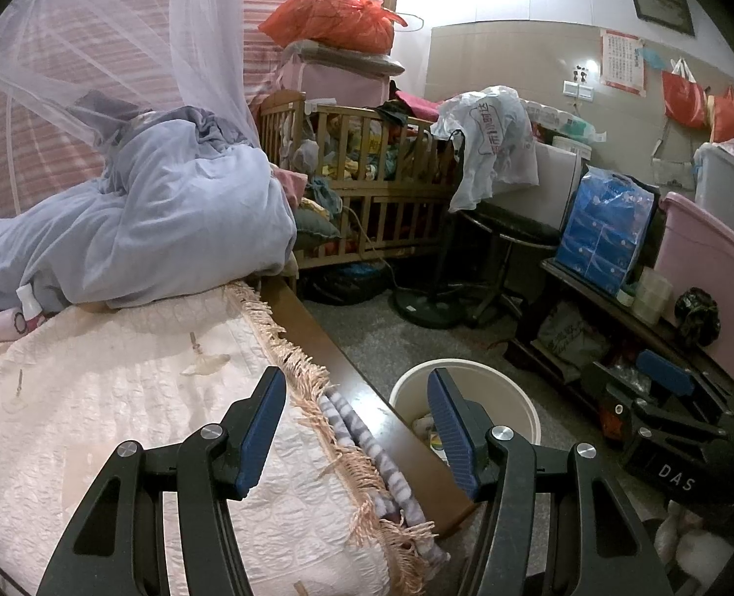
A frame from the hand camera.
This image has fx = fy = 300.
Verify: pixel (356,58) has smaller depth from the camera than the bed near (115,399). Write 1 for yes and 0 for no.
0

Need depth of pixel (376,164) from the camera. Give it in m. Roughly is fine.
1.06 m

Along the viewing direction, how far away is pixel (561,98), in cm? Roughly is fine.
104 cm

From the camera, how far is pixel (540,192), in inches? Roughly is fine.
39 in

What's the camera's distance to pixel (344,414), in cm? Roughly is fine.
29 cm

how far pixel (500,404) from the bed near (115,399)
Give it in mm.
622 mm

